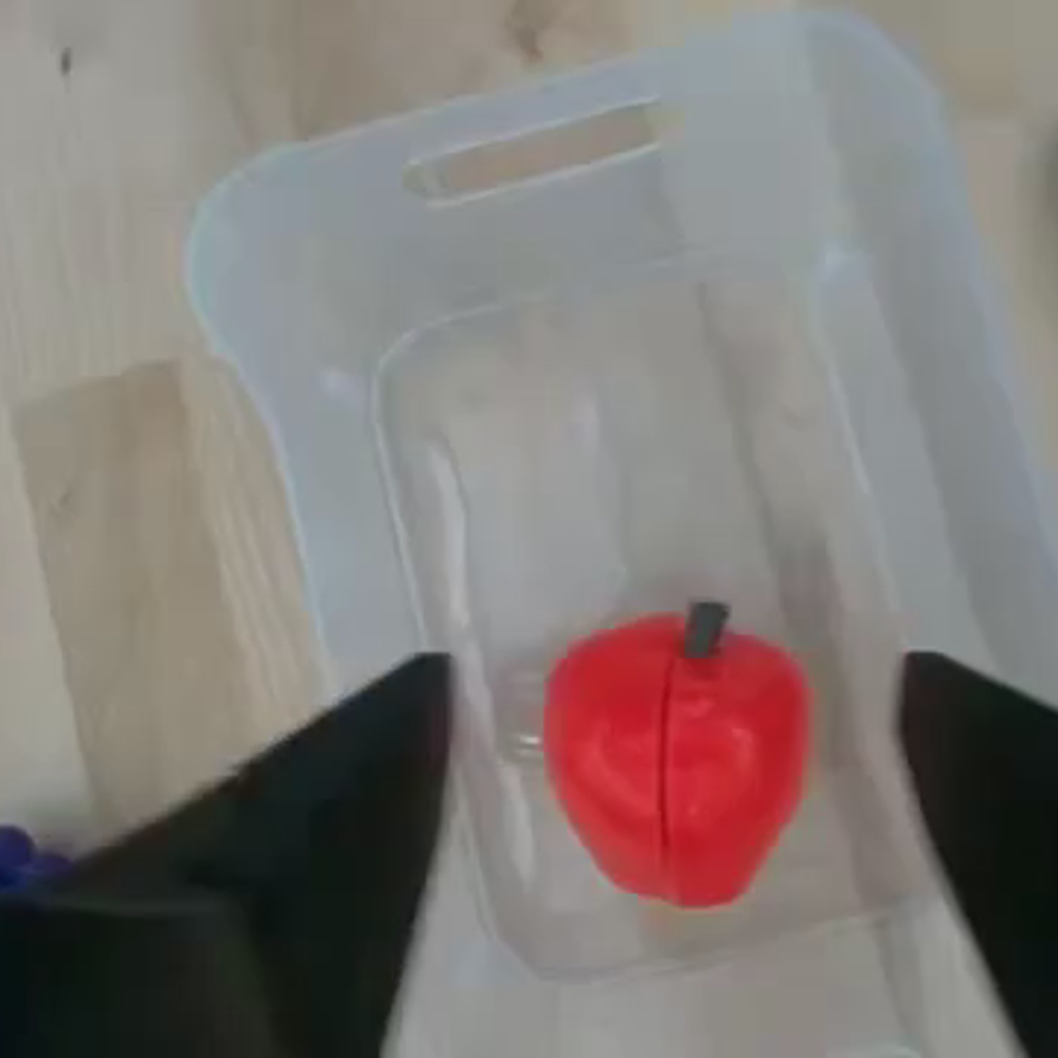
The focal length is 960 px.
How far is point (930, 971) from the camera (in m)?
0.230
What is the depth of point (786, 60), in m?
0.250
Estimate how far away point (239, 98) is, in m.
0.259
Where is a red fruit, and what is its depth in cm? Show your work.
Position in the image: (671, 692)
Endpoints: (675, 615), (675, 903)
Size in pixels = 903 - 615 = 288 px
Physical size ≈ 5.9 cm
Depth = focal length * physical size / size in pixels = 960 * 5.9 / 288 = 19.7 cm
